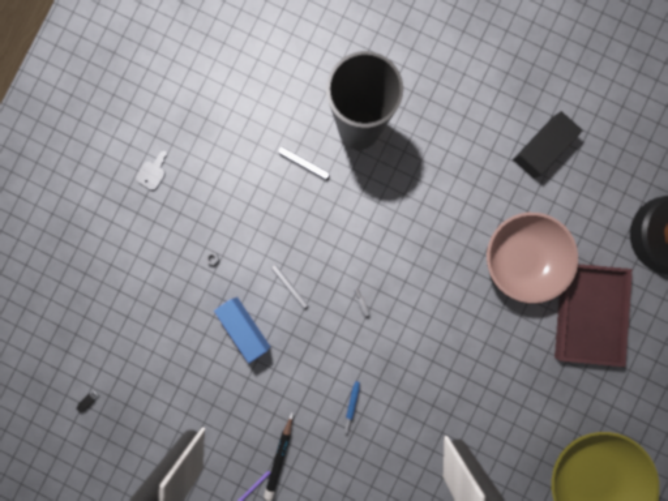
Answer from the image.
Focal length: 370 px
the cup alignment move from the gripper's centerline: right 37 mm, then up 242 mm
the pen side relative to gripper (left/right): left
lateral correction for the block at <242, 329>: left
